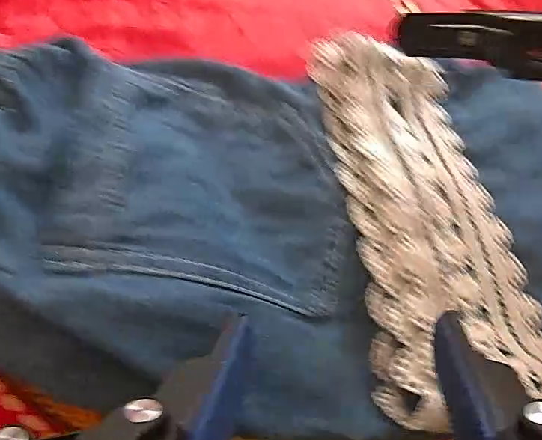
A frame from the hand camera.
> Depth to the spot at (x=266, y=81), please. [mm]
approximately 211 mm
> farther from camera: the spot at (x=223, y=394) or the spot at (x=211, y=17)?
the spot at (x=211, y=17)
> Find the distance between the spot at (x=536, y=292) and the camera. [mm]
approximately 179 mm
> What's the extra depth of the spot at (x=377, y=79) beyond the spot at (x=40, y=357)? [mm]
approximately 107 mm
> What's the depth to the spot at (x=416, y=300)? [mm]
approximately 158 mm
